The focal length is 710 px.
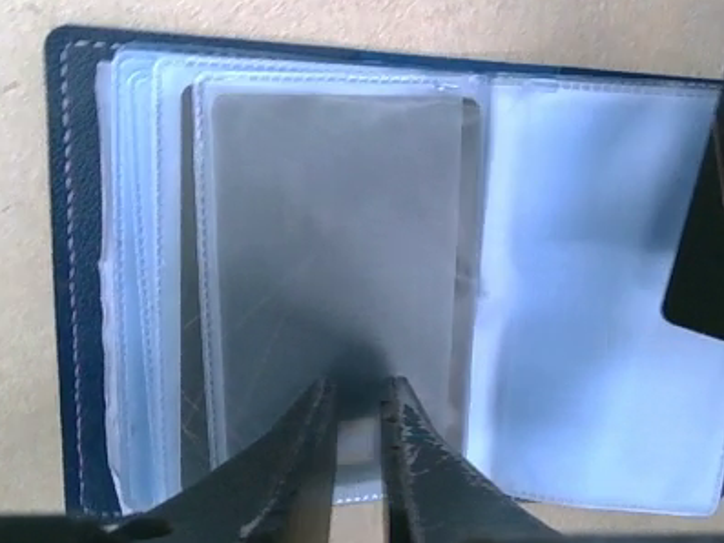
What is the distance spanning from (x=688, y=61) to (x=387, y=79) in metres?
0.074

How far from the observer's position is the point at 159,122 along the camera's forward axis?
0.138 metres

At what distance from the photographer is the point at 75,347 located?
0.151 m

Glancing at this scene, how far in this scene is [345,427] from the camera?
15.9cm

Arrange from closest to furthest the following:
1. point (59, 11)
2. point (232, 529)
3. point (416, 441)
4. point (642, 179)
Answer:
point (232, 529) → point (416, 441) → point (59, 11) → point (642, 179)

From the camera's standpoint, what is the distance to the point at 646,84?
158 millimetres

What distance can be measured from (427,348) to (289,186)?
0.156 ft

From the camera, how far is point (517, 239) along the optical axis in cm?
15.7

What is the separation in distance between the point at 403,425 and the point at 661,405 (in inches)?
3.45

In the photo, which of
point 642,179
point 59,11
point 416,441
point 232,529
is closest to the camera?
point 232,529

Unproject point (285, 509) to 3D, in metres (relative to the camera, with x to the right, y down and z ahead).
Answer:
(-0.009, 0.027, 0.080)

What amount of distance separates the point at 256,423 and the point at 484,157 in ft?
0.248

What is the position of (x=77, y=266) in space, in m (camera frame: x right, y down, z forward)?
(-0.058, -0.001, 0.147)

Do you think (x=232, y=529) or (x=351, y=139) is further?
(x=351, y=139)

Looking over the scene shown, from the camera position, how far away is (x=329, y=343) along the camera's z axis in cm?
15.3

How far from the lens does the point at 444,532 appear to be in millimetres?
71

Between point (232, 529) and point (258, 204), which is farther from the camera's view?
point (258, 204)

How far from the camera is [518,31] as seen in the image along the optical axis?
15.4 cm

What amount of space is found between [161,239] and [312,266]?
0.031m

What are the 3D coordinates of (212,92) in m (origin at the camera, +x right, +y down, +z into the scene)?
(-0.028, -0.034, 0.136)

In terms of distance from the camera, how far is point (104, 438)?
6.11 inches

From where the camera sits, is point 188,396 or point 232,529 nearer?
point 232,529
